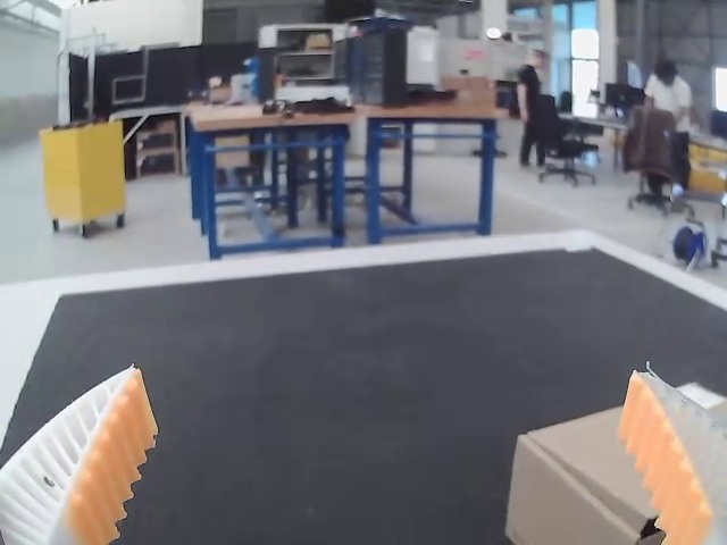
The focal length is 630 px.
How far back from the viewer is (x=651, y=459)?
0.107 metres

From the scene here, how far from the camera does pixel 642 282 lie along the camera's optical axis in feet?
3.233

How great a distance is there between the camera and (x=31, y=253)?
341.0 cm

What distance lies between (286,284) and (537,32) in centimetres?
714.8

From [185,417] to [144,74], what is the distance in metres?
6.251

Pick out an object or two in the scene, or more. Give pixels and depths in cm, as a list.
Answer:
- box (591, 489): 32.8 cm

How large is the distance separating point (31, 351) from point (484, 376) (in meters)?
0.563

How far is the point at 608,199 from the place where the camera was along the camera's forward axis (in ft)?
17.499

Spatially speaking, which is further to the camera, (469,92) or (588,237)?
(469,92)

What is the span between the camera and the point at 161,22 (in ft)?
19.462

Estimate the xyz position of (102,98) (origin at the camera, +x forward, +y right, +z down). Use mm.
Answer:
(5728, -3070, -1973)

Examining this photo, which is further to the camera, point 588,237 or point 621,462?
point 588,237

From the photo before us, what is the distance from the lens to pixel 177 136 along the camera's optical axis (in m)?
5.800

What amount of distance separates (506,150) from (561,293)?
238.95 inches

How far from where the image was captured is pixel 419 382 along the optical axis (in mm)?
648

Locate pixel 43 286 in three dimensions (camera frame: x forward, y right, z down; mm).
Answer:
(916, -594, 5)

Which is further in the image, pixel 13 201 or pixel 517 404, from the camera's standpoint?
pixel 13 201

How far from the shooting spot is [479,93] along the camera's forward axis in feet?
11.928
